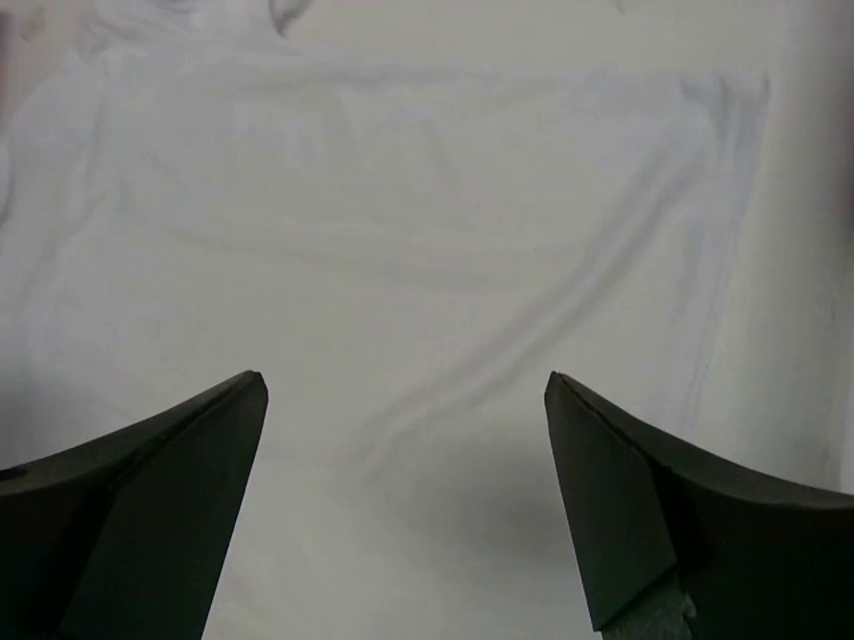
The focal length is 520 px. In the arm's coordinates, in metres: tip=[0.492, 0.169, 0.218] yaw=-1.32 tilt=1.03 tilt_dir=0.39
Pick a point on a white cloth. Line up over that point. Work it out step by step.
White cloth: pixel (402, 240)
Where the gripper would land: (485, 392)
Error right in the image ≈ -0.058 m
Error up in the image ≈ 0.106 m
Image right, in the arm's axes = (cos(yaw), sin(yaw)) = (cos(-1.32), sin(-1.32)) = (0.248, -0.969)
Image up, in the arm's axes = (-sin(yaw), cos(yaw)) = (0.969, 0.248)
Move = error right · image right + error up · image up = -0.058 · (0.248, -0.969) + 0.106 · (0.969, 0.248) = (0.088, 0.082) m
Target = tip + move = (0.492, 0.169) + (0.088, 0.082) = (0.580, 0.251) m
Length of the move = √(0.088² + 0.082²) = 0.120 m
Lined up before moving (within 0.02 m)? 0.120 ≥ 0.02, so no
